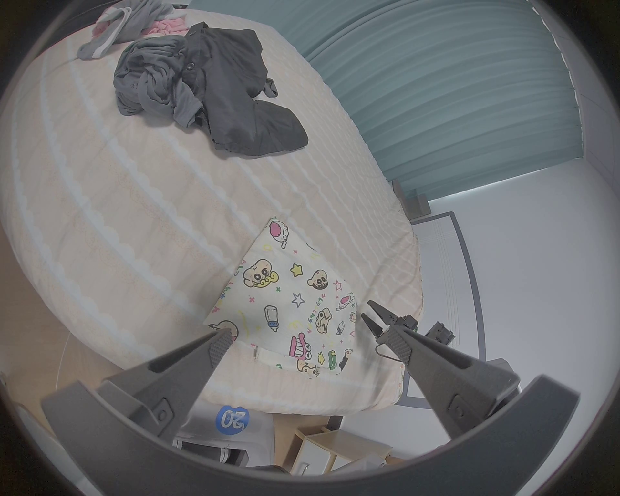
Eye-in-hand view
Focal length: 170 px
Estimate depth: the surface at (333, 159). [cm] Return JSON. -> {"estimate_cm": 56.3}
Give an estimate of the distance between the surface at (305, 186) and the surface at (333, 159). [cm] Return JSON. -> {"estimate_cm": 25.3}
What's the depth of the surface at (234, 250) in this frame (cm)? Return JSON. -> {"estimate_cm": 23.9}
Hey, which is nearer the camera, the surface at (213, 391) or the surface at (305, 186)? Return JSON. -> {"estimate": "surface at (213, 391)"}
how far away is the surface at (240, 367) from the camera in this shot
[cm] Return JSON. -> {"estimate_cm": 20.1}
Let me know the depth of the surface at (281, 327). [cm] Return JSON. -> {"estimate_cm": 22.2}
